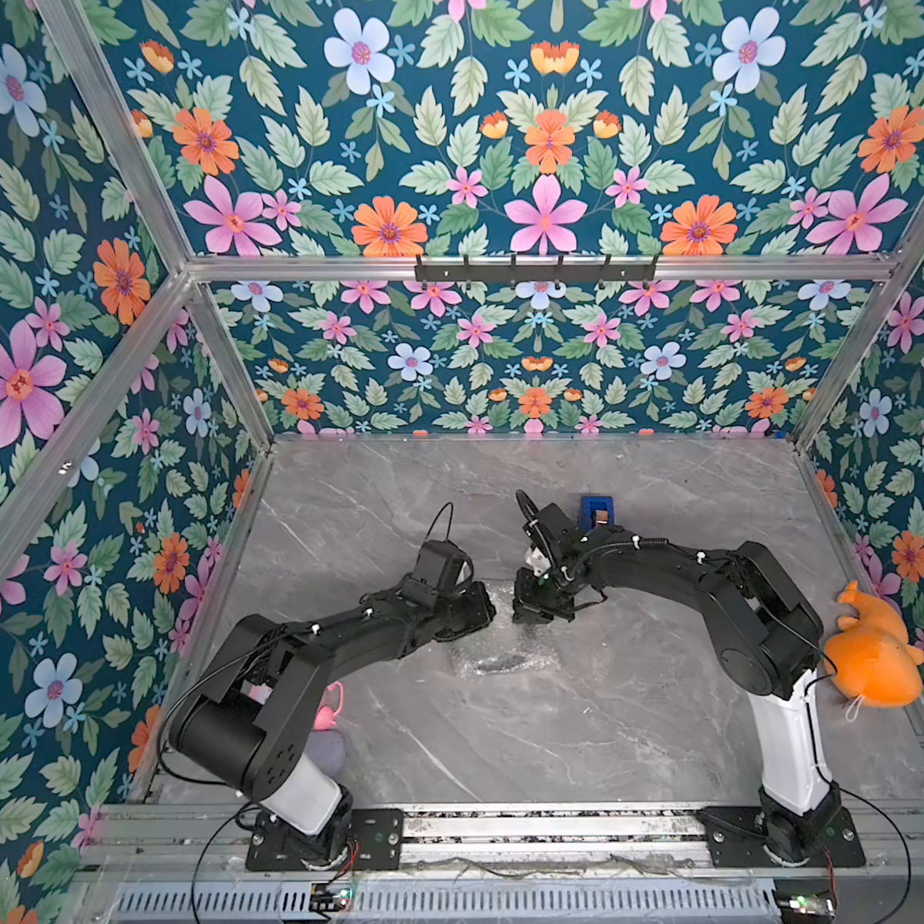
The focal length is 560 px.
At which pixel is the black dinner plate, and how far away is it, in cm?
(507, 662), 88.6 cm
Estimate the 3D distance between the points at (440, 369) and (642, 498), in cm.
47.9
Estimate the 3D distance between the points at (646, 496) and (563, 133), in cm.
64.7
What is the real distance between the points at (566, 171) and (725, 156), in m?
0.233
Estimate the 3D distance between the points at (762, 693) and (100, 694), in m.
0.854
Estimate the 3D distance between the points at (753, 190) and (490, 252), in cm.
41.9
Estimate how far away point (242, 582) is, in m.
1.010
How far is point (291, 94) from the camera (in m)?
0.764
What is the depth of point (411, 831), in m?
0.763
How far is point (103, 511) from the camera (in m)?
0.796
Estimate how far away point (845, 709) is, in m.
0.826
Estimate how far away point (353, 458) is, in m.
1.204
